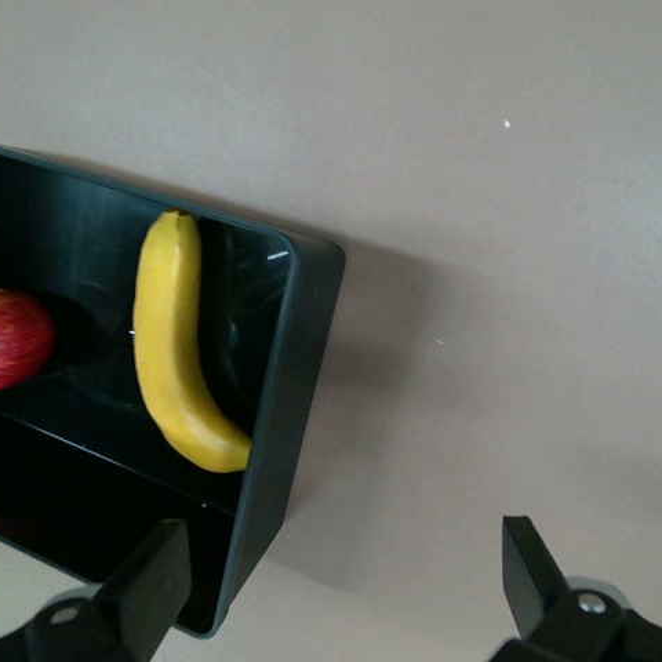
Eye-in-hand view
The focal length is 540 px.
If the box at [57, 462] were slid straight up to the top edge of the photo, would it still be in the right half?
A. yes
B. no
B.
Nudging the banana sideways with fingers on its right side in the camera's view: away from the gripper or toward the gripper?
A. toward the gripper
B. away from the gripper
B.
